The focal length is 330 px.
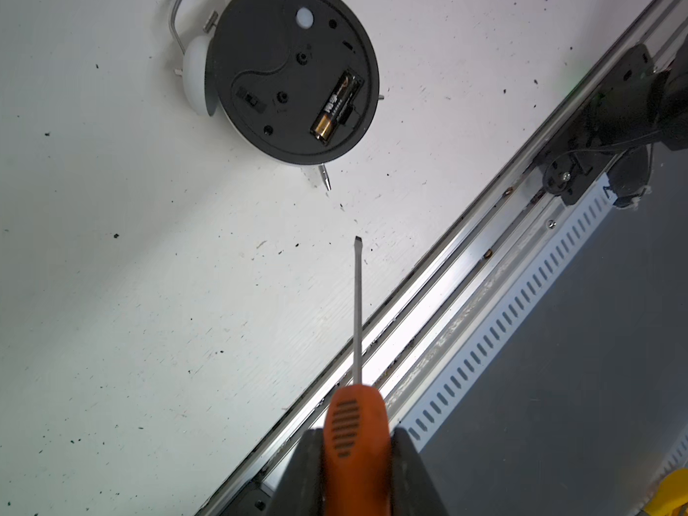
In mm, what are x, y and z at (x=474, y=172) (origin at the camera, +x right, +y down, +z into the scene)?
(136, -84, 338)

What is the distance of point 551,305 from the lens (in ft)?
1.238

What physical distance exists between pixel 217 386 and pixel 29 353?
13.2 cm

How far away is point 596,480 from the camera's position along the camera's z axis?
422mm

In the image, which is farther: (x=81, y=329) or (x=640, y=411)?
(x=640, y=411)

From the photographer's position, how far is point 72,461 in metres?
0.264

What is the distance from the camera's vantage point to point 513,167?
351 mm

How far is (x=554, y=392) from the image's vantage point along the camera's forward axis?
1.278ft

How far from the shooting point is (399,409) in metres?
0.334

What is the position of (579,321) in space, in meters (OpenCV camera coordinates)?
(0.290, 0.072, 0.392)

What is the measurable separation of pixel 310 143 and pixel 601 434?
50.0 cm

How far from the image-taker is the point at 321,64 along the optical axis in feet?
0.779

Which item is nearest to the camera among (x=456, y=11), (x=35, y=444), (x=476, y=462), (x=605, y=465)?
(x=35, y=444)

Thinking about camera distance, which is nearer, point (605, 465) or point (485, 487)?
point (485, 487)

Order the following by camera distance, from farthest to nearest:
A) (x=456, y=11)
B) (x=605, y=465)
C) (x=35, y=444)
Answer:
(x=605, y=465)
(x=456, y=11)
(x=35, y=444)

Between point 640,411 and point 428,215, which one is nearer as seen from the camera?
point 428,215

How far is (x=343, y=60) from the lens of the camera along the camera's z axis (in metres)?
0.242

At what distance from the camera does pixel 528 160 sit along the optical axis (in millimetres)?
355

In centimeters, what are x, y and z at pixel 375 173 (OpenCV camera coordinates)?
(3.1, -7.5, 30.9)

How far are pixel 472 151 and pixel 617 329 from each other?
30.0 centimetres

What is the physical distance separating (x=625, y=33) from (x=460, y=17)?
0.782 feet

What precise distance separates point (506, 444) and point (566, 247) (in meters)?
0.226

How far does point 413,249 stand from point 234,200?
17.1 cm
